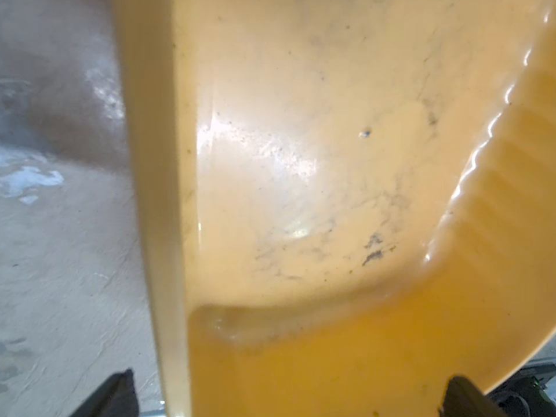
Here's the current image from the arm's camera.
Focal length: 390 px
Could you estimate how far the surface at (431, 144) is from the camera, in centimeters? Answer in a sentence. The distance between the lens and the surface at (431, 144) is 15.8 cm.
